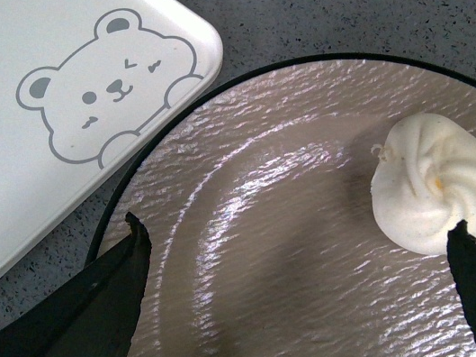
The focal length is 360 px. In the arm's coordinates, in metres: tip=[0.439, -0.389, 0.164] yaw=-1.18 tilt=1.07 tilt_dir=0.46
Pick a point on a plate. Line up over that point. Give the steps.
Plate: at (277, 278)
Spot straight below the gripper: (296, 291)
Error right in the picture ~ -0.008 m
Error up in the picture ~ 0.006 m
Picture right, in the arm's axes = (cos(yaw), sin(yaw)) = (cos(-1.18), sin(-1.18)) = (0.381, -0.925)
Picture up, in the arm's axes = (-sin(yaw), cos(yaw)) = (0.925, 0.381)
Move = error right * picture right + error up * picture up = -0.008 * (0.381, -0.925) + 0.006 * (0.925, 0.381) = (0.003, 0.010) m
New position = tip + move = (0.439, -0.389) + (0.003, 0.010) = (0.442, -0.379) m
Length of the move = sqrt(0.003**2 + 0.010**2) = 0.010 m
Lined up already (within 0.02 m)? 0.010 < 0.02, so yes
